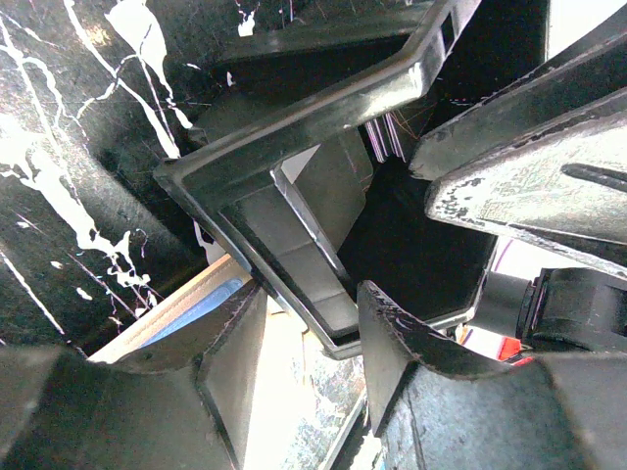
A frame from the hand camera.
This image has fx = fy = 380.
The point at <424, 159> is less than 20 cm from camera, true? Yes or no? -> yes
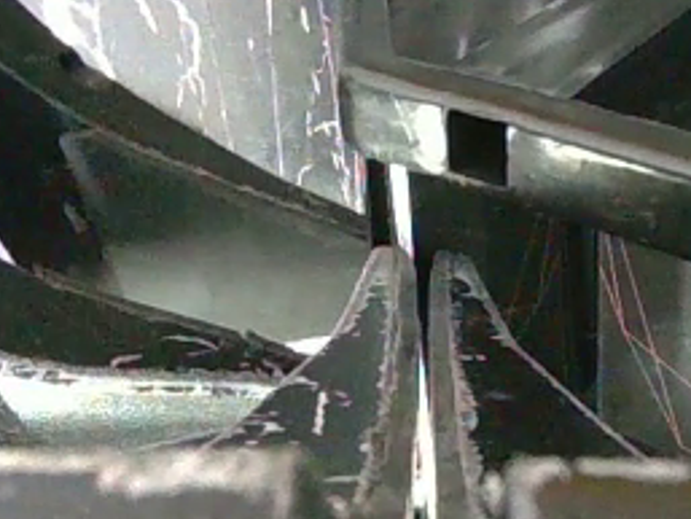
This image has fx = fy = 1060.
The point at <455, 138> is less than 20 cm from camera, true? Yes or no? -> yes
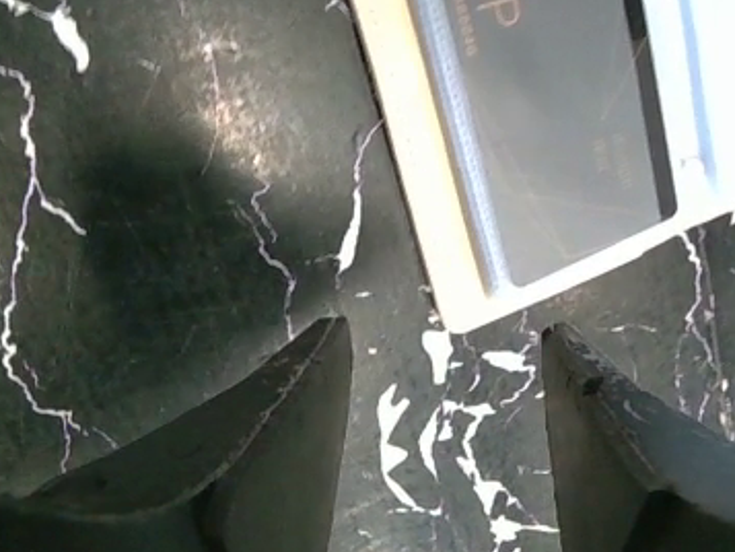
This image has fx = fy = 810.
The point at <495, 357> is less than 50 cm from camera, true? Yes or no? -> yes
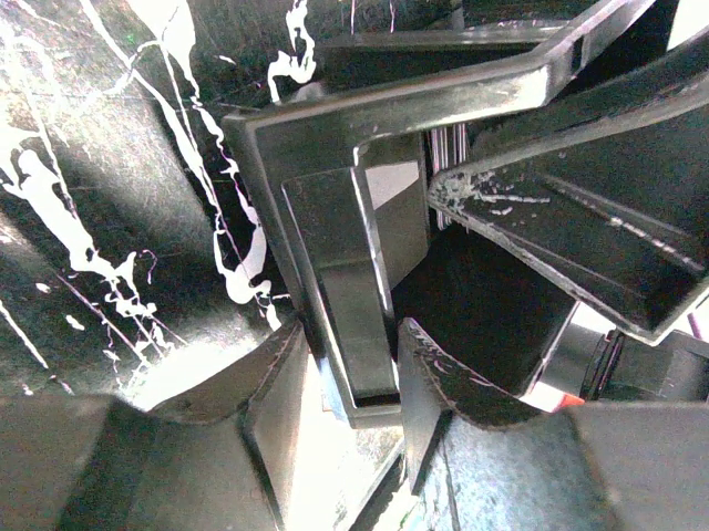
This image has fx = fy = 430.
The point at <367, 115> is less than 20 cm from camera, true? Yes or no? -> yes
